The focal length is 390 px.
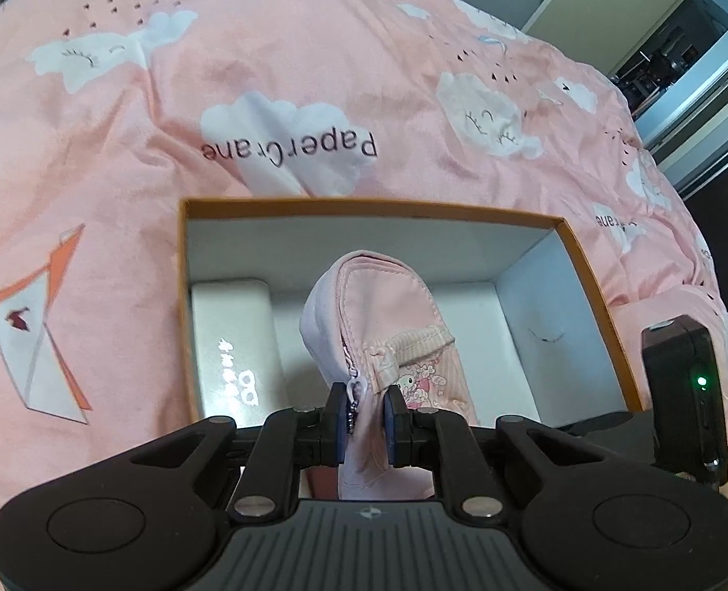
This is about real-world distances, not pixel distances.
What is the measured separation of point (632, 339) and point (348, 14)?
0.48 m

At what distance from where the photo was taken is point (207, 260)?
9.00 inches

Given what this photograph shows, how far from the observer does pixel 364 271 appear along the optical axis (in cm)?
17.5

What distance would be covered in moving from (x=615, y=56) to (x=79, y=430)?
2760 millimetres

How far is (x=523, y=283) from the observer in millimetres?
352

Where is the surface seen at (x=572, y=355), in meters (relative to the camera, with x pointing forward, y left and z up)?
(0.302, -0.182, -0.052)

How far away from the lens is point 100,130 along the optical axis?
0.25 meters

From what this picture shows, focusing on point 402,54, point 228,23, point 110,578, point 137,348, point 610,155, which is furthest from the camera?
point 610,155

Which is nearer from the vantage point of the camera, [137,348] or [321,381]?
[137,348]

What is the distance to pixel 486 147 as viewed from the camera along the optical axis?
0.49m

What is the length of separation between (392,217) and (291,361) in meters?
0.13

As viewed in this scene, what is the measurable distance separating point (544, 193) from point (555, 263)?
187 mm

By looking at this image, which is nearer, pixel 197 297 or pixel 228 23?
pixel 197 297

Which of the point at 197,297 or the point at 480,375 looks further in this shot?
the point at 480,375

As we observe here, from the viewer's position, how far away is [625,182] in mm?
664

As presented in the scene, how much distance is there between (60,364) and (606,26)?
100.60 inches

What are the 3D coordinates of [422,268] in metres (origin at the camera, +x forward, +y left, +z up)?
(0.321, -0.049, 0.023)

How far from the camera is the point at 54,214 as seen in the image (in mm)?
220

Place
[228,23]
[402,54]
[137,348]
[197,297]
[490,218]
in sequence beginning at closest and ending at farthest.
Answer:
[137,348] < [197,297] < [490,218] < [228,23] < [402,54]

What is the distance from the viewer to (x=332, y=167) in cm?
33.8

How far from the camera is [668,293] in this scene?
40.5 cm

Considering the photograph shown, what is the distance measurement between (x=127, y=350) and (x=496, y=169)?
407 millimetres

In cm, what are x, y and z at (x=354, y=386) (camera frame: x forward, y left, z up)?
(14.3, 0.3, -3.4)
